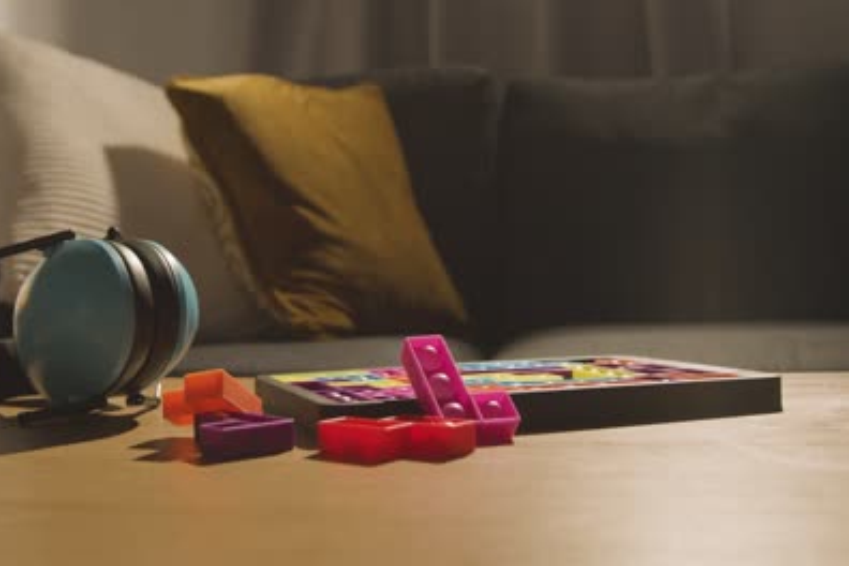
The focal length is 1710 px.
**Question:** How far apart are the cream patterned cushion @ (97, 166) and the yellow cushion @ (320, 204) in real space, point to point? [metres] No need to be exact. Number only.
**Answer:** 0.3

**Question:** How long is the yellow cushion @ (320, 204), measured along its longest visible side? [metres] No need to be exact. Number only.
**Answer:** 0.4

